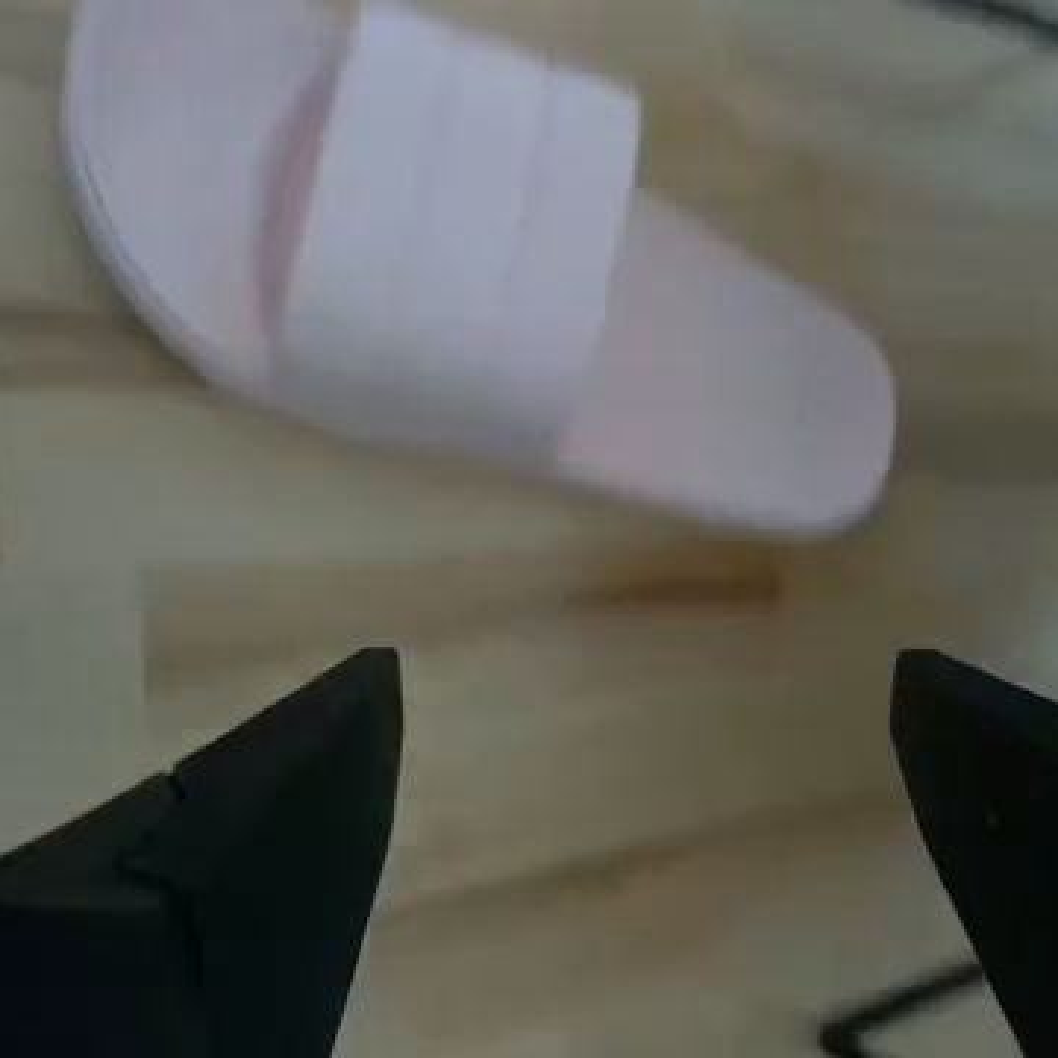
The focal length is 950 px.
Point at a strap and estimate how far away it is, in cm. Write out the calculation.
Position in the image: (477, 157)
Edge pixels: (310, 203), (610, 274)
Size in the image = √((610 - 310)² + (274 - 203)²) = 308 px
Real size ≈ 6.8 cm
Distance = focal length · real size / size in the image = 950 · 6.8 / 308 = 21.0 cm
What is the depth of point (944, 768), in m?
0.094
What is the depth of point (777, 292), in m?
0.295
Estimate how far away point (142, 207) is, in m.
0.213
